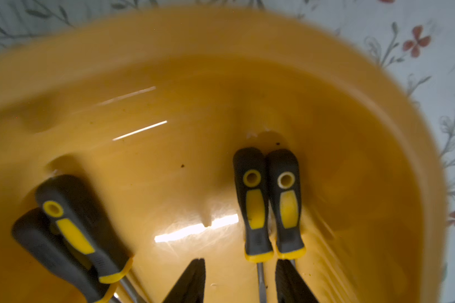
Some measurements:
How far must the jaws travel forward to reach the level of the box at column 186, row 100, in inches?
1.1 inches
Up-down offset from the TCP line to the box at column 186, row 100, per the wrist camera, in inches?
Up 2.9 inches
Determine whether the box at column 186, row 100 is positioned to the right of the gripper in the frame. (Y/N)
N
